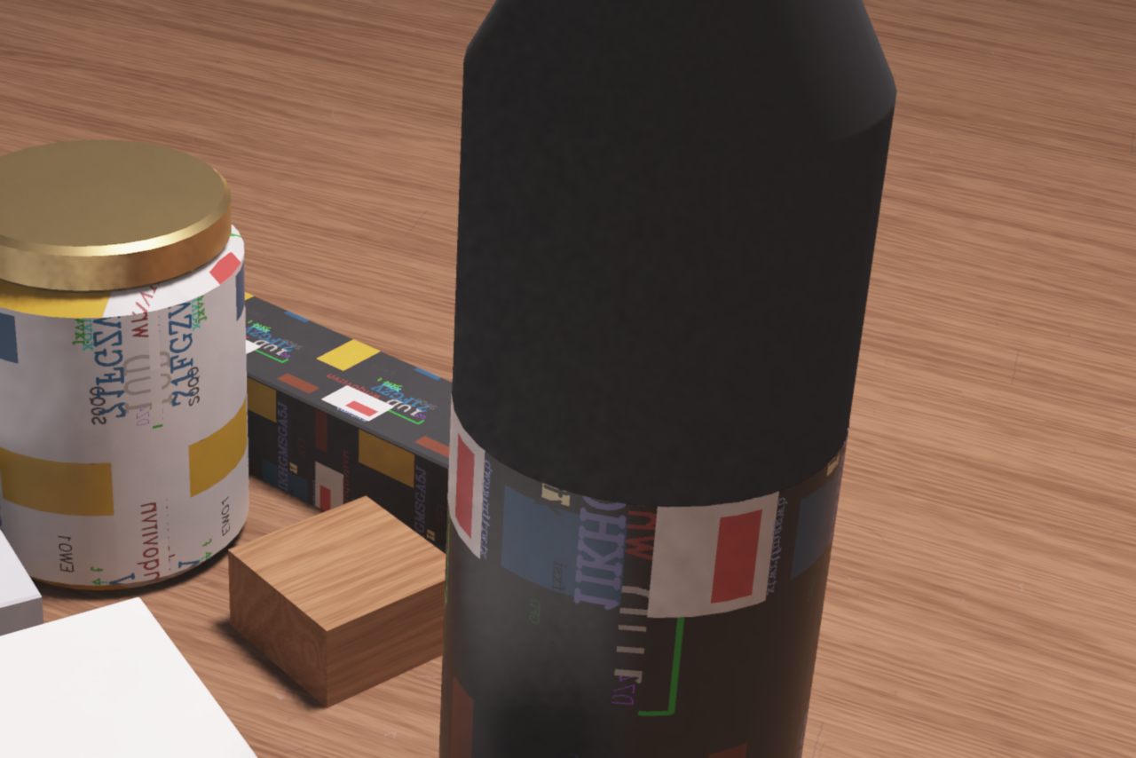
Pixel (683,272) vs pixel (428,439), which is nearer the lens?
Of pixel (683,272) and pixel (428,439), the shallower in depth is pixel (683,272).

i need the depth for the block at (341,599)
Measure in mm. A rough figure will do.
Seen from the camera, the block at (341,599) lies at a depth of 604 mm.

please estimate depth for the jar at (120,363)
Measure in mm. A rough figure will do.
The camera is separated from the jar at (120,363) by 604 mm.

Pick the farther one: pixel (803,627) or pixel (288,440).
Of pixel (803,627) and pixel (288,440), the one with the larger depth is pixel (288,440).

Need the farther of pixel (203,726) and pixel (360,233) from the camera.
Of pixel (203,726) and pixel (360,233), the one farther from the camera is pixel (360,233).

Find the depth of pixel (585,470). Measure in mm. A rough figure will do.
Pixel (585,470) has a depth from the camera of 420 mm.

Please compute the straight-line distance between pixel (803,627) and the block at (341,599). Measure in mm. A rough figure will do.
Going straight from pixel (803,627) to the block at (341,599) covers 187 mm.

